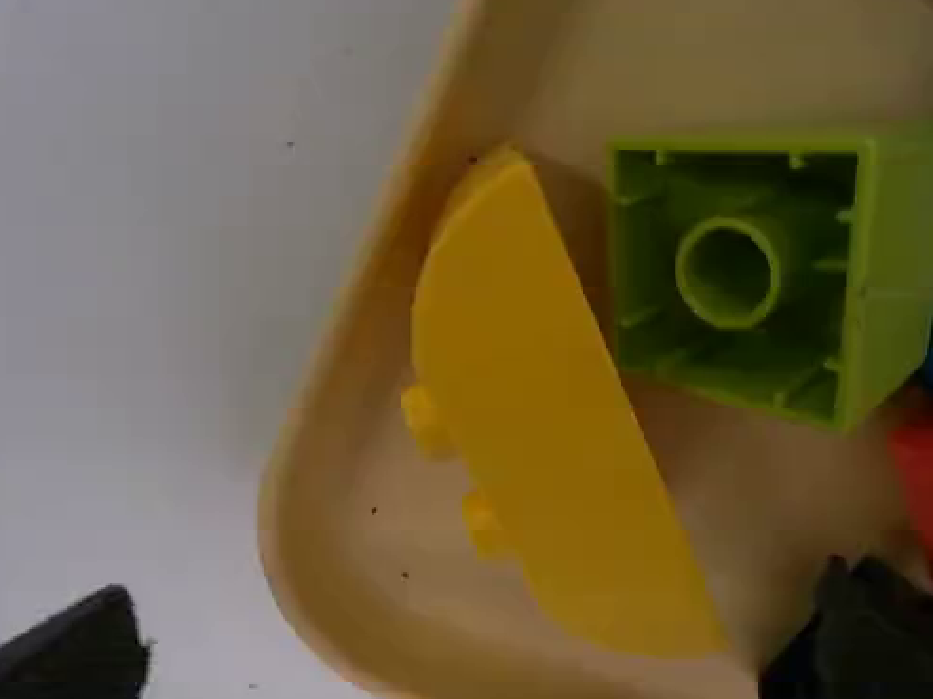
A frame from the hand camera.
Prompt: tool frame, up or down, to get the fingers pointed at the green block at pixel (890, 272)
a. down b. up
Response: b

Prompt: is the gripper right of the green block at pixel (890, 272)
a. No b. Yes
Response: a

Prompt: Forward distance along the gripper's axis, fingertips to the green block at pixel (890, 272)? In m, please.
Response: 0.007 metres.

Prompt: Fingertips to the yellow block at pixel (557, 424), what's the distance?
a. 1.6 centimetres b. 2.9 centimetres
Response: b

